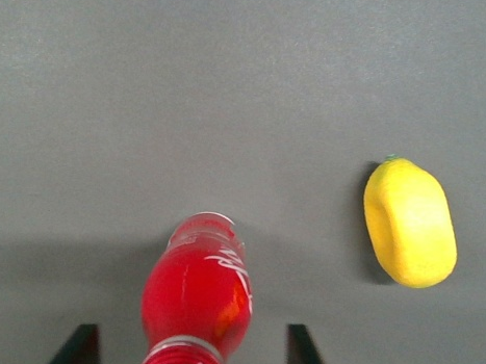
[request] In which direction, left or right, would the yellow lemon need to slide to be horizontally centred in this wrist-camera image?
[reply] Left
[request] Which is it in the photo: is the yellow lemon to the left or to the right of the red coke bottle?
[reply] Right
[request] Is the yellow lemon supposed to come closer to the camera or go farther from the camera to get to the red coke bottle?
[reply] Closer
